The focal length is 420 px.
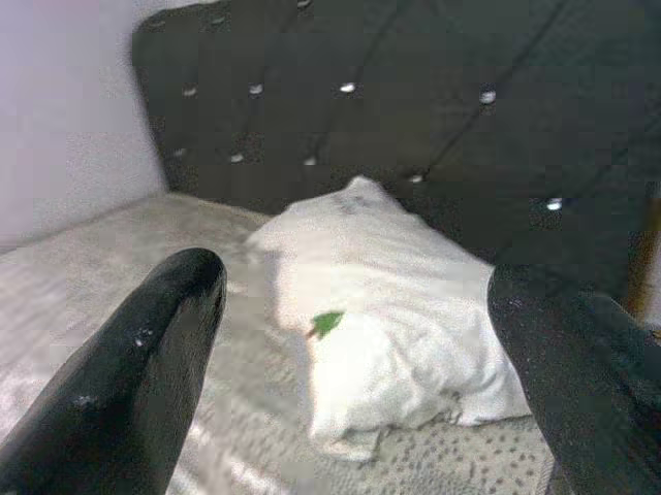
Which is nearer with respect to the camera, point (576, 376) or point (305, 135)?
point (576, 376)

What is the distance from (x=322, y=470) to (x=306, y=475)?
0.066ft

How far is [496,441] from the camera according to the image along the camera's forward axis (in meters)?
0.517

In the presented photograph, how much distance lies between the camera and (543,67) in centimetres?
68.1

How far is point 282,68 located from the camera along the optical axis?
962 mm

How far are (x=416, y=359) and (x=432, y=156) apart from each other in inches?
19.32

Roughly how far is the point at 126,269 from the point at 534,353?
1.035m

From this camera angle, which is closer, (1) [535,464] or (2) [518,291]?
(2) [518,291]

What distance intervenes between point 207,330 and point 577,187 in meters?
0.791

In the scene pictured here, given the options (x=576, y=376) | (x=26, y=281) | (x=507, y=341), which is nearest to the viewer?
(x=576, y=376)

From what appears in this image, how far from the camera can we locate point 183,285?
0.081 meters

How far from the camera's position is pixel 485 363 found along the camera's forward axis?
0.502 meters

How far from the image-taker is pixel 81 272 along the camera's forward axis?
98.0cm

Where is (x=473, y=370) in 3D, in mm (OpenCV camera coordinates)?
(168, 146, 499)

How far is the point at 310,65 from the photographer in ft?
3.015

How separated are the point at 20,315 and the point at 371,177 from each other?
78.1cm

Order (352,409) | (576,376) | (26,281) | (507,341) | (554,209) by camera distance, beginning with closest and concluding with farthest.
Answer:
(576,376)
(507,341)
(352,409)
(554,209)
(26,281)

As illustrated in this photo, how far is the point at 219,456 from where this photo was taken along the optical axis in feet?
1.716

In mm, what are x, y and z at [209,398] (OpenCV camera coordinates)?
(-178, 218, 609)

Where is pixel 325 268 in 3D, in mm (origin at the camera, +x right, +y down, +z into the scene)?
(-10, 30, 619)

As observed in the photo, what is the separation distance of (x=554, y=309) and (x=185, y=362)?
6.9cm

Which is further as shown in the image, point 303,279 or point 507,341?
point 303,279

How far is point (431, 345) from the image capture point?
500 mm
